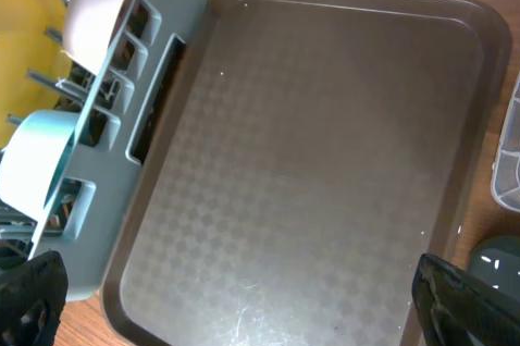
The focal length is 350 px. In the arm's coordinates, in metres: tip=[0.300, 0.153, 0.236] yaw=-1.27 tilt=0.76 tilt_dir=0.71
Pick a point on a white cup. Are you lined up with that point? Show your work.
White cup: pixel (38, 149)
Spot straight below the gripper: (333, 260)
Error right in the picture ≈ -0.233 m
Error up in the picture ≈ 0.092 m
Picture right, in the arm's axes = (cos(yaw), sin(yaw)) = (cos(-1.27), sin(-1.27)) = (0.296, -0.955)
Picture up, in the arm's axes = (-sin(yaw), cos(yaw)) = (0.955, 0.296)
Move = error right * picture right + error up * picture up = -0.233 * (0.296, -0.955) + 0.092 * (0.955, 0.296) = (0.019, 0.250) m
New position = tip + move = (0.300, 0.153) + (0.019, 0.250) = (0.319, 0.403) m
Length of the move = sqrt(0.019^2 + 0.250^2) = 0.251 m
Lined up (within 0.02 m)? 0.251 >= 0.02, so no
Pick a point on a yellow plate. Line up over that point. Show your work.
Yellow plate: pixel (19, 3)
Spot straight below the gripper: (333, 260)
Error right in the picture ≈ -0.273 m
Error up in the picture ≈ 0.244 m
Picture right, in the arm's axes = (cos(yaw), sin(yaw)) = (cos(-1.27), sin(-1.27)) = (0.296, -0.955)
Picture up, in the arm's axes = (-sin(yaw), cos(yaw)) = (0.955, 0.296)
Move = error right * picture right + error up * picture up = -0.273 * (0.296, -0.955) + 0.244 * (0.955, 0.296) = (0.152, 0.333) m
New position = tip + move = (0.300, 0.153) + (0.152, 0.333) = (0.452, 0.486) m
Length of the move = sqrt(0.152^2 + 0.333^2) = 0.366 m
Lined up before the move (within 0.02 m)? 0.366 >= 0.02, so no
